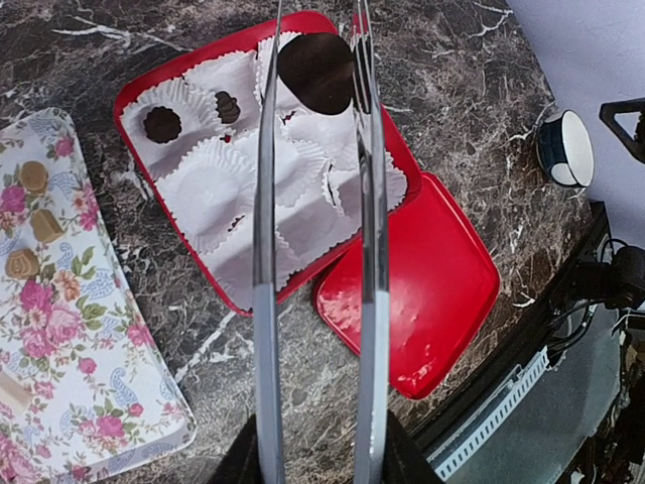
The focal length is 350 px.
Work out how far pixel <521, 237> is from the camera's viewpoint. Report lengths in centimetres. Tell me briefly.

Roughly 41.1 cm from the viewpoint.

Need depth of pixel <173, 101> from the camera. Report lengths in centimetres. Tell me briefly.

About 23.5 cm.

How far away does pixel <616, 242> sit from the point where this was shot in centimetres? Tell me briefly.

54.5 cm, roughly.

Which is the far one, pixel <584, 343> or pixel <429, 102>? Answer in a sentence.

Pixel <584, 343> is the more distant one.

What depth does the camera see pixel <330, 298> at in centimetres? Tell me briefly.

Approximately 30.1 cm.

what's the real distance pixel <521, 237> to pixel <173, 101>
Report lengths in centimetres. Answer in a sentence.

I get 43.7 cm.

